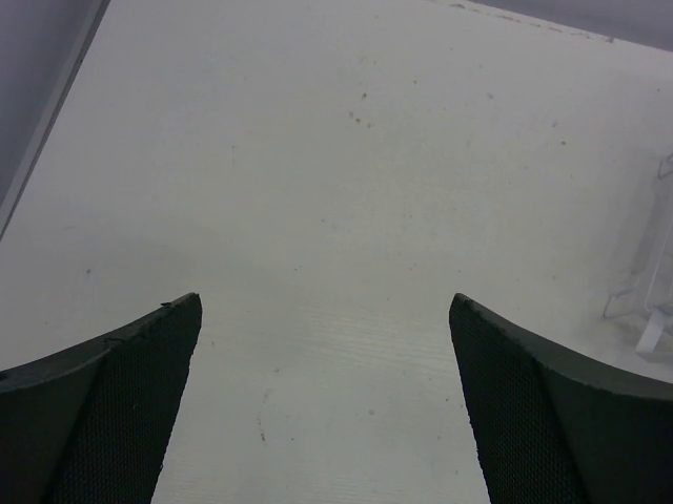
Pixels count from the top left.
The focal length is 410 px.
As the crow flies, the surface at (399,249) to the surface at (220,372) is 0.21 m.
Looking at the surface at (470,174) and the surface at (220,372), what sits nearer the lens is the surface at (220,372).
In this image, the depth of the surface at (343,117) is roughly 0.47 m.
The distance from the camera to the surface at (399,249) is 0.42 m.
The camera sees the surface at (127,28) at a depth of 0.46 m.
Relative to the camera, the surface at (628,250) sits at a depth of 0.47 m.
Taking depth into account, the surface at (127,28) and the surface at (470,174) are 0.42 m apart.
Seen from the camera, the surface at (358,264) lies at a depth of 0.41 m.
